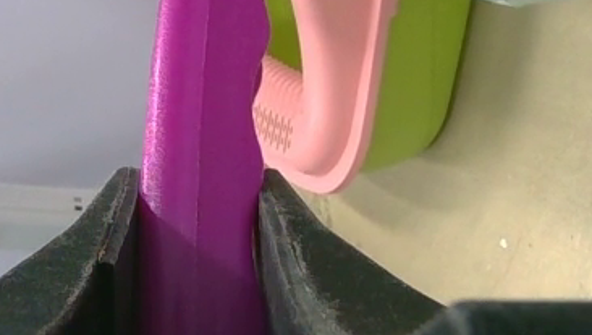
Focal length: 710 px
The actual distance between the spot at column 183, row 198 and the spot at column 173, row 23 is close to 3.6 cm.
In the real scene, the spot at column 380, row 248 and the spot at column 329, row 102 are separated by 18.8 cm, point to point.
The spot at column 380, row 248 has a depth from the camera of 56.9 cm.
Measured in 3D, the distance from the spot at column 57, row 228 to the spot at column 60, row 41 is 36.2 cm.
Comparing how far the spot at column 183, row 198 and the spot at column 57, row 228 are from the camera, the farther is the spot at column 57, row 228.
